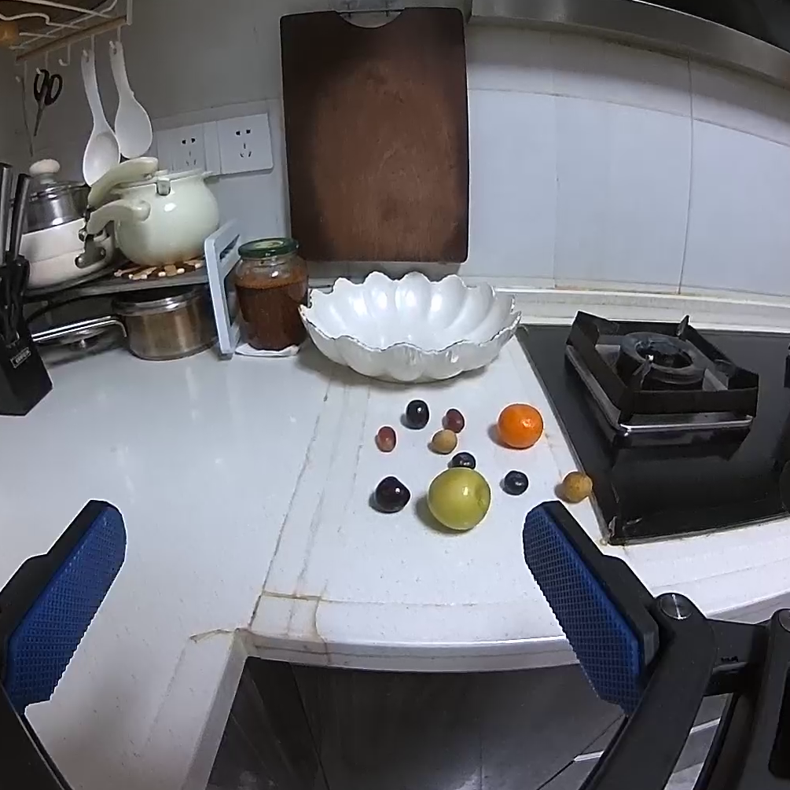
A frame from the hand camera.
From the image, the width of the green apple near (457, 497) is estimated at 4.7 centimeters.
